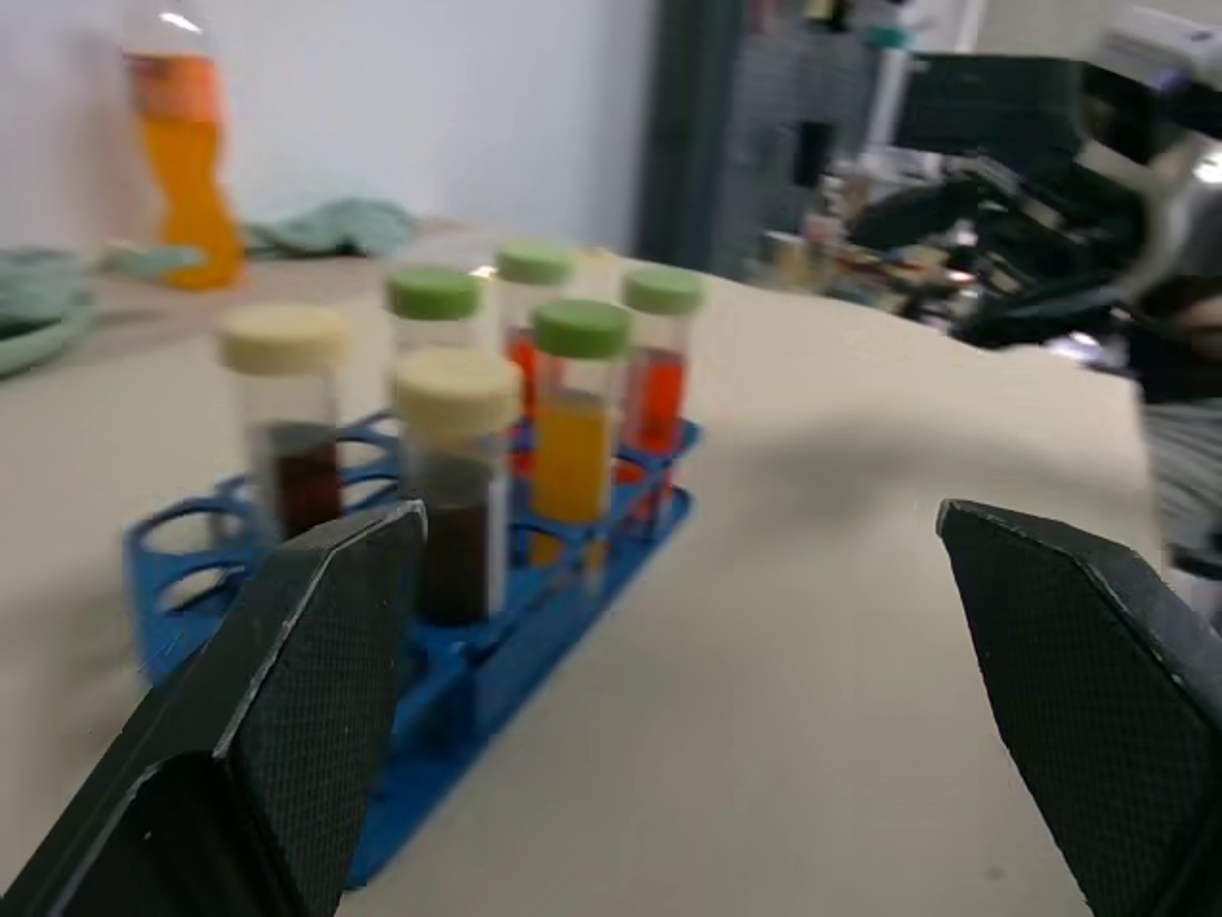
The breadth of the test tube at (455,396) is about 31 millimeters.
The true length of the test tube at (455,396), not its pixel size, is 84 millimeters.
